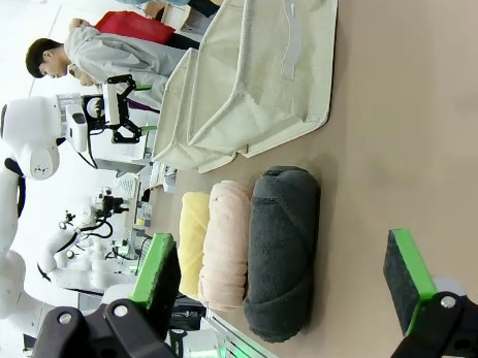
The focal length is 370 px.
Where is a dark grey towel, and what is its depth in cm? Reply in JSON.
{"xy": [286, 193], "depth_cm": 42.2}
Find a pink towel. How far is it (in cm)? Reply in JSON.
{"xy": [222, 280], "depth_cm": 55.9}
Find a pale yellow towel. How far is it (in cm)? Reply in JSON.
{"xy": [195, 216], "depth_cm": 73.9}
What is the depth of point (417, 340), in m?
0.08
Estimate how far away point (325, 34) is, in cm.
49.9
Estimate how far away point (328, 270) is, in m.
0.42
